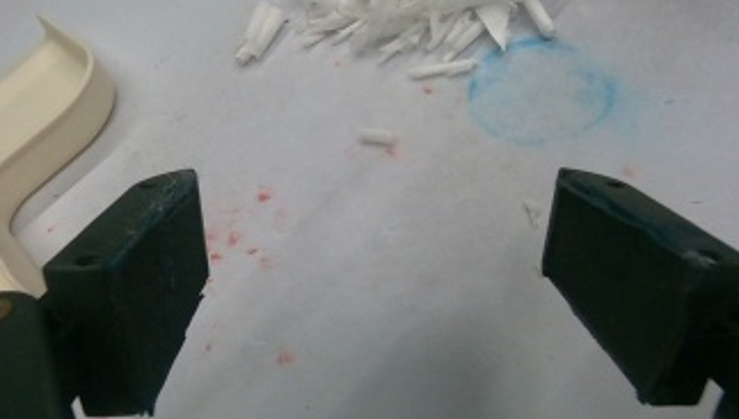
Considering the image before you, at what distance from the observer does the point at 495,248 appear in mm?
140

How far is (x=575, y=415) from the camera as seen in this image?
0.113m

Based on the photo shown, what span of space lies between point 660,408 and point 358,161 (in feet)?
0.356

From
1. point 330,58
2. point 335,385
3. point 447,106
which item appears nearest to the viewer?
point 335,385

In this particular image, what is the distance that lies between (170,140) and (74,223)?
48 mm

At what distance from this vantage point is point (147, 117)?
0.683ft

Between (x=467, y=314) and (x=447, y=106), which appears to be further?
(x=447, y=106)

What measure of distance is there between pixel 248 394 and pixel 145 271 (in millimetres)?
64

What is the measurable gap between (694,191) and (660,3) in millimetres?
78

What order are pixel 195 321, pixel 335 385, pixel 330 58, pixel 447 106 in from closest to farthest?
pixel 335 385 → pixel 195 321 → pixel 447 106 → pixel 330 58

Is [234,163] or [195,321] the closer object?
[195,321]

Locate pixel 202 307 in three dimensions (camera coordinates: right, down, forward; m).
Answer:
(-0.052, 0.031, 0.150)

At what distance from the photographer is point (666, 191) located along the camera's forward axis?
13.8cm

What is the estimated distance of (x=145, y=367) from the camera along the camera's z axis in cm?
8.0

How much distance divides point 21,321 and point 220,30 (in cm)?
19.1

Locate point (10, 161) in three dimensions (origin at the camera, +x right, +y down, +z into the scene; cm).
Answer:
(-13.7, -1.8, 18.4)

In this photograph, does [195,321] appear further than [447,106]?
No

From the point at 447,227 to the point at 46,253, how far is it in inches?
5.76

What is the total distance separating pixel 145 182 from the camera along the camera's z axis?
104mm

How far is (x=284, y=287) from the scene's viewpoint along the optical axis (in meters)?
0.148

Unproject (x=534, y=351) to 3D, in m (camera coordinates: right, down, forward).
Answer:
(0.041, 0.035, 0.123)

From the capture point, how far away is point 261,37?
218 mm

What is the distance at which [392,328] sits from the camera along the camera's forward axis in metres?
0.134
